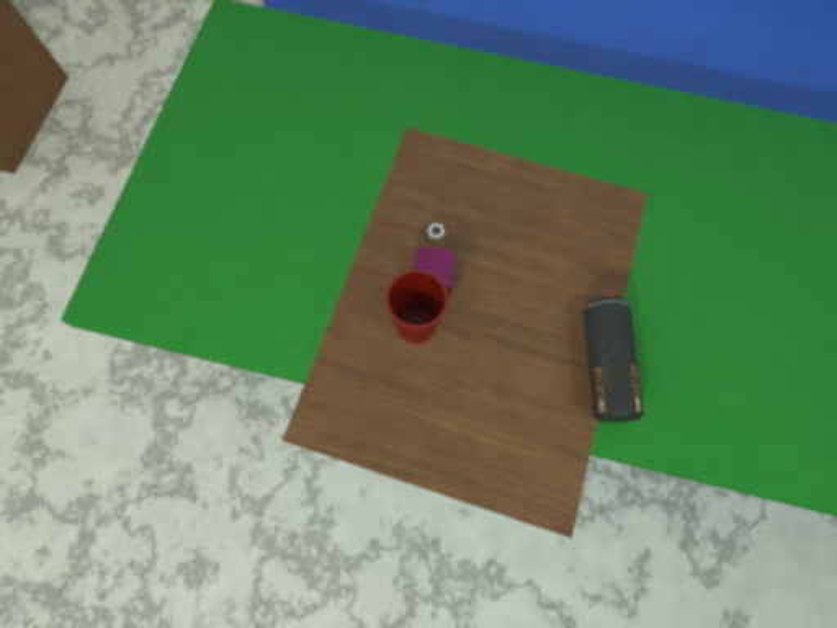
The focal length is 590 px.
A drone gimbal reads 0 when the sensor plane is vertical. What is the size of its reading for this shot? 70 deg
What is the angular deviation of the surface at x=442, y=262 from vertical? 90 deg
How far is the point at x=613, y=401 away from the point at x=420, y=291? 23.9 cm
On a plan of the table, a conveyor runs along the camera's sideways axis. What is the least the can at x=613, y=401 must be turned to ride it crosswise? 2 deg
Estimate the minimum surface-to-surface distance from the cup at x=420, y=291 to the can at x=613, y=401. 16.6 cm
